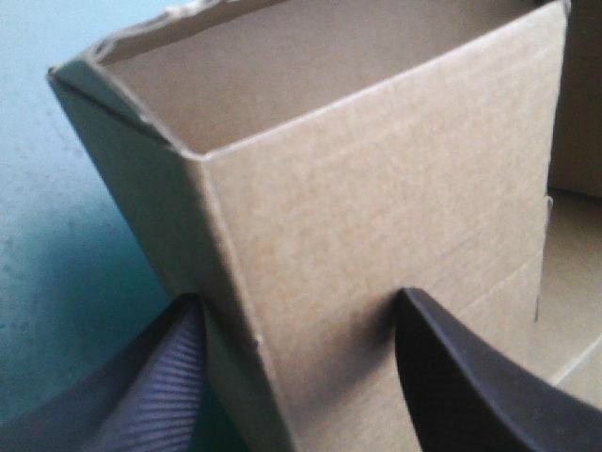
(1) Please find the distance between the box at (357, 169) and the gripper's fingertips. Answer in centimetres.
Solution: 4.7 centimetres
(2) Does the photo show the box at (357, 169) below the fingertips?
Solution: no
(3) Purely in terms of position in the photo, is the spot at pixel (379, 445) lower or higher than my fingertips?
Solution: lower
